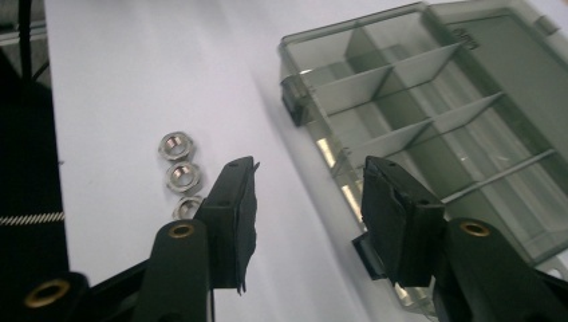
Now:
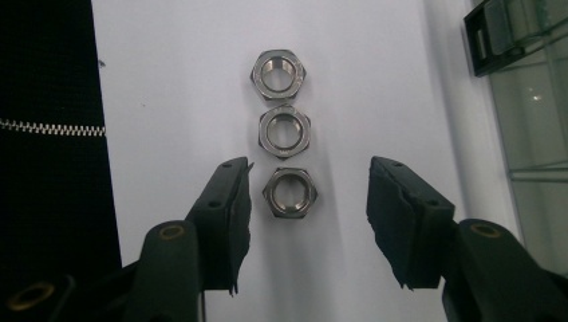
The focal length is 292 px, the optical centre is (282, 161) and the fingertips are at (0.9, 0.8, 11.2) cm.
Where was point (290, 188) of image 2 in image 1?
[189, 210]
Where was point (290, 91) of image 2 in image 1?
[184, 153]
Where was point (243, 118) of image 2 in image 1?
[157, 176]
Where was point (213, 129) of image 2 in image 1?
[138, 187]
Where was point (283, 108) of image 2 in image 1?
[180, 163]
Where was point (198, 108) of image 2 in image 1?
[127, 176]
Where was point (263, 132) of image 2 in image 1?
[169, 178]
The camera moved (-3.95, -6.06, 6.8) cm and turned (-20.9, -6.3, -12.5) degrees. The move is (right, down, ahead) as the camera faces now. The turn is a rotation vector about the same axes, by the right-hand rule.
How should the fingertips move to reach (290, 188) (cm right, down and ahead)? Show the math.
Match in image 1: (189, 210)
Lens distortion: small
Without the rotation = (189, 210) rotated by (20.9, 6.3, 12.5) degrees = (226, 85)
Shift in y = 85 - 188 = -103 px
Pixels from centre = 85 - 161 = -76 px
Depth = (focal length × move down - pixels from centre × move ahead) / shift = (292 × (-6.06) - (-76) × 6.8) / (-103) = (-1769.52 - (-516.8)) / (-103) = -1252.72 / (-103) = 12.2 cm
Right of the camera = (x - centre x) × depth / focal length = (290 - 282) × 12.2 / 292 = 0.3 cm
Down from the camera = (y - centre y) × depth / focal length = (188 - 161) × 12.2 / 292 = 1.1 cm
From the fingertips = (right, down, depth) - fingertips = (0.3, 1.1, 12.2) - (0.9, 0.8, 11.2) = (-0.6, 0.3, 1.0) cm
Would the fingertips close on that exact spot? maybe
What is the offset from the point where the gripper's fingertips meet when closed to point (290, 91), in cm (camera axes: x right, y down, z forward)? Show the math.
Match in image 1: (184, 153)
Lens distortion: small
Without the rotation = (184, 153) rotated by (20.9, 6.3, 12.5) degrees = (228, 23)
Shift in y = 23 - 91 = -68 px
Pixels from centre = 23 - 161 = -138 px
Depth = (focal length × move down - pixels from centre × move ahead) / shift = (292 × (-6.06) - (-138) × 6.8) / (-68) = (-1769.52 - (-938.4)) / (-68) = -831.12 / (-68) = 12.2 cm
Right of the camera = (x - centre x) × depth / focal length = (290 - 282) × 12.2 / 292 = 0.3 cm
Down from the camera = (y - centre y) × depth / focal length = (91 - 161) × 12.2 / 292 = -2.9 cm
From the fingertips = (right, down, depth) - fingertips = (0.3, -2.9, 12.2) - (0.9, 0.8, 11.2) = (-0.6, -3.7, 1.0) cm
Would the fingertips close on that exact spot? no
